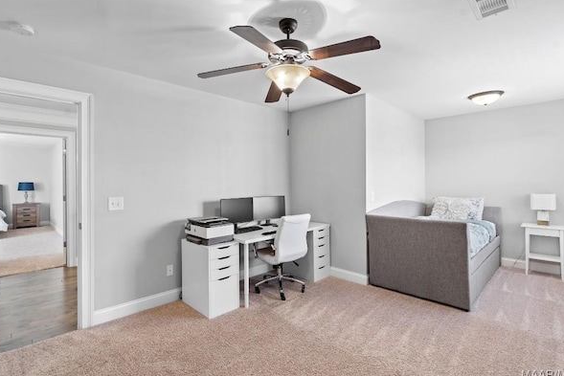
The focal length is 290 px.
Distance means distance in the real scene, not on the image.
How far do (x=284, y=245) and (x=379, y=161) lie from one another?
1732mm

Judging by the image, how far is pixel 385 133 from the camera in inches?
158

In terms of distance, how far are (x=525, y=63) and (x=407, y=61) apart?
43.6 inches

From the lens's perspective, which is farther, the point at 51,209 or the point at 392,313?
the point at 51,209

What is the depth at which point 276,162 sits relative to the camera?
4332 millimetres

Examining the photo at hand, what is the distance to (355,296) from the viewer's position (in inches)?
131

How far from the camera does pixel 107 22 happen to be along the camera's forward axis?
1.91 m

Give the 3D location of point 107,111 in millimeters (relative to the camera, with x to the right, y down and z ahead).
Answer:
(-1639, -722, 2698)

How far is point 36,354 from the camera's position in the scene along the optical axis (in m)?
2.21

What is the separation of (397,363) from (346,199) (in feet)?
6.71

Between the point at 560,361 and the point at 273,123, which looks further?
the point at 273,123

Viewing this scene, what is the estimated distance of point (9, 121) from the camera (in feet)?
13.0

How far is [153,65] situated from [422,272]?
11.3ft

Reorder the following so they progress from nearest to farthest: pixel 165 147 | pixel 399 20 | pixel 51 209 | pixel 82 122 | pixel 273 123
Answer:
pixel 399 20 < pixel 82 122 < pixel 165 147 < pixel 273 123 < pixel 51 209

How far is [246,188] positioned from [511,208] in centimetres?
391

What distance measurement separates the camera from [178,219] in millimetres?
3216

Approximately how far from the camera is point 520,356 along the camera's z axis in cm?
217

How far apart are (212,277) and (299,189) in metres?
2.06

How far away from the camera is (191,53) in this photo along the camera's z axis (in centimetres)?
238

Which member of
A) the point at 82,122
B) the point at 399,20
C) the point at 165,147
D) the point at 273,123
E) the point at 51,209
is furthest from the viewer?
the point at 51,209

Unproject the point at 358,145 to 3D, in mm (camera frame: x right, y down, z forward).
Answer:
(967, -536, 3694)

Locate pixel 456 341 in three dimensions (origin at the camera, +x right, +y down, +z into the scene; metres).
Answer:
(1.40, 1.23, 2.39)

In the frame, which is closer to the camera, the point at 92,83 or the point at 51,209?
the point at 92,83
